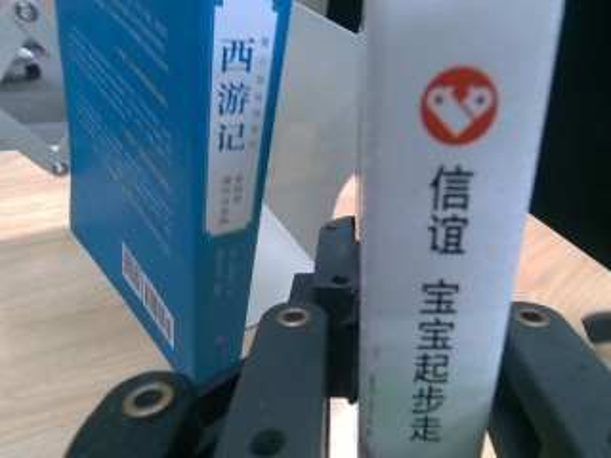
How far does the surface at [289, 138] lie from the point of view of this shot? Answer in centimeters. 32.2 cm
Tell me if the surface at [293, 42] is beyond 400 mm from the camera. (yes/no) no
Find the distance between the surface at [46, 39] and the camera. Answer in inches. 9.6 in
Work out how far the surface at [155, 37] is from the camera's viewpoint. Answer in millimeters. 143 mm
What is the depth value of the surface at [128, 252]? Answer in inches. 9.6 in
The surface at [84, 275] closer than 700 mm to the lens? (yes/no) yes
